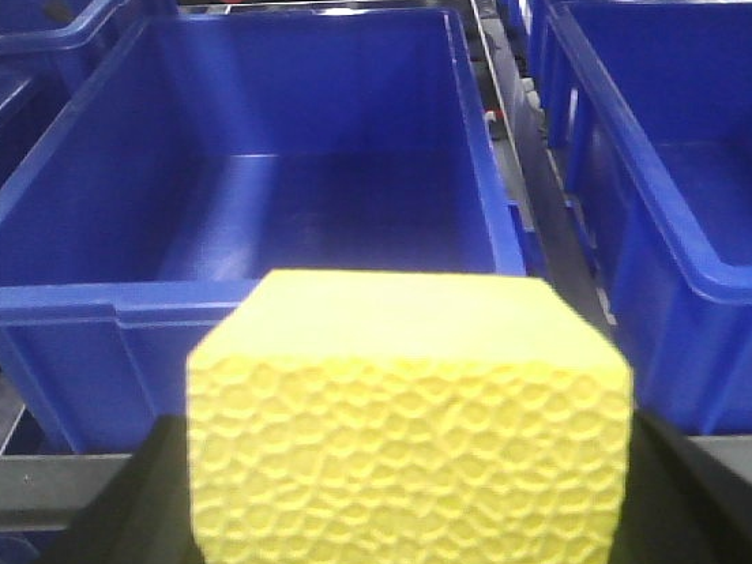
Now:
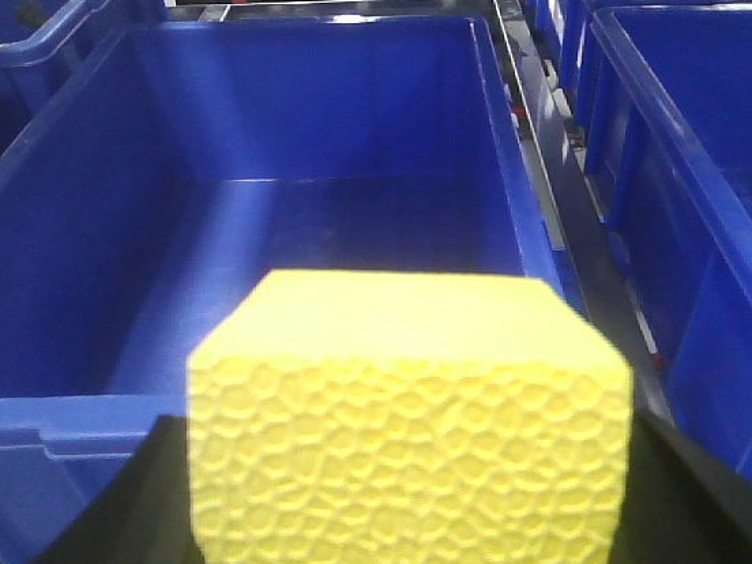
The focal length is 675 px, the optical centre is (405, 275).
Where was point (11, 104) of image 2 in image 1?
[51, 83]
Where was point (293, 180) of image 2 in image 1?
[291, 156]
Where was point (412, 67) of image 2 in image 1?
[395, 55]
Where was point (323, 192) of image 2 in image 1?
[318, 166]
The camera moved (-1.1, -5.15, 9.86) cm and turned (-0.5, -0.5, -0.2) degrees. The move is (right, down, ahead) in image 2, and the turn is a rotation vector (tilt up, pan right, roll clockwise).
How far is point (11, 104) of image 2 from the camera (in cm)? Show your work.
Match in image 1: (51, 83)
Lens distortion: small
Corrected for the turn = (51, 83) rotated by (0.5, 0.5, 0.2) degrees = (58, 76)
Shift in x = 58 - 11 = 47 px
Pixels from centre = 58 - 405 = -347 px
Depth = (focal length * move right - pixels from centre * move ahead) / shift = (675 * (-1.1) - (-347) * 9.86) / 47 = (-742.5 - (-3421.42)) / 47 = 2678.92 / 47 = 57.0 cm
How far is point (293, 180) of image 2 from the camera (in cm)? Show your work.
Match in image 1: (291, 156)
Lens distortion: small
Corrected for the turn = (291, 156) rotated by (0.5, 0.5, 0.2) degrees = (297, 150)
Shift in y = 150 - 180 = -30 px
Pixels from centre = 150 - 275 = -125 px
Depth = (focal length * move down - pixels from centre * move ahead) / shift = (675 * (-5.15) - (-125) * 9.86) / (-30) = (-3476.25 - (-1232.5)) / (-30) = -2243.75 / (-30) = 74.8 cm
